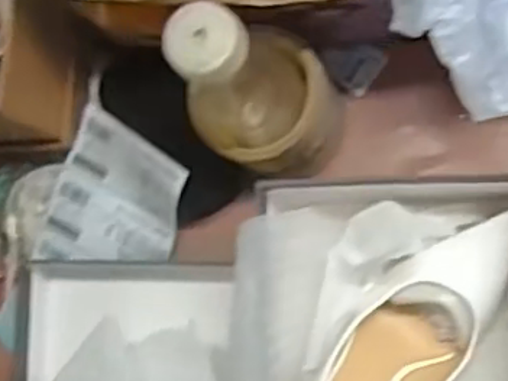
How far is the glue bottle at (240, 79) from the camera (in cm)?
50.1
